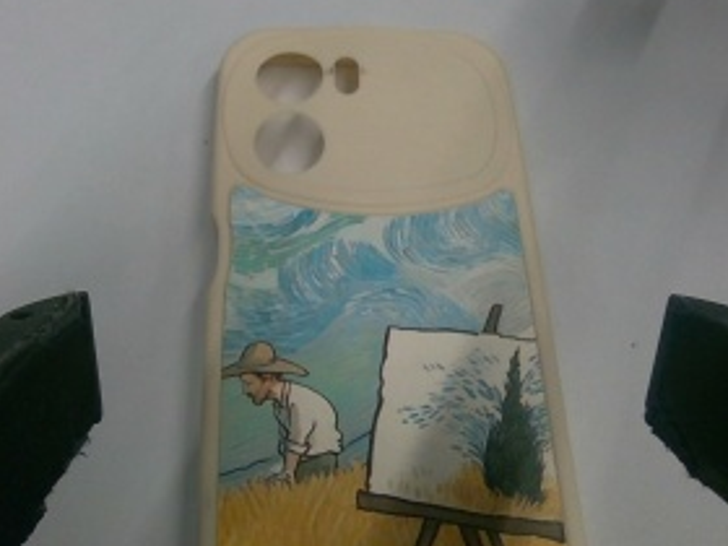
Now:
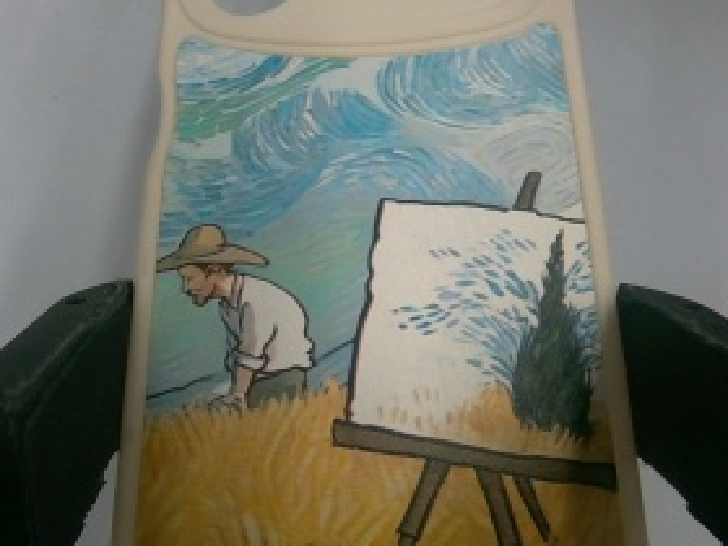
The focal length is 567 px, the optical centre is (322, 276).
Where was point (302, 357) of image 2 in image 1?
moved
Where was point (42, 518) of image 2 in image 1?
on the gripper
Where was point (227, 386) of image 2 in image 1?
moved
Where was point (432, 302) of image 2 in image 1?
moved
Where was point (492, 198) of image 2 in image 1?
moved
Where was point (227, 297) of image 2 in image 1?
moved
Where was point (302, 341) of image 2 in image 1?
moved
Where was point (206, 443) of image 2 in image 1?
moved
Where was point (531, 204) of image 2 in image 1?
moved
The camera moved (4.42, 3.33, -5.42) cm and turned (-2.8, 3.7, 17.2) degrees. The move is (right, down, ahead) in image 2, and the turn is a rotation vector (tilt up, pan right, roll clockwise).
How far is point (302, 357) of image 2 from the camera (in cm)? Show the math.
In image 1: it moved, so can't triangulate
Depth ≈ 8.0 cm
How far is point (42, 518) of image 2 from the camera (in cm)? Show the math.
In image 1: it moves with the camera, so can't triangulate
Depth ≈ 6.5 cm
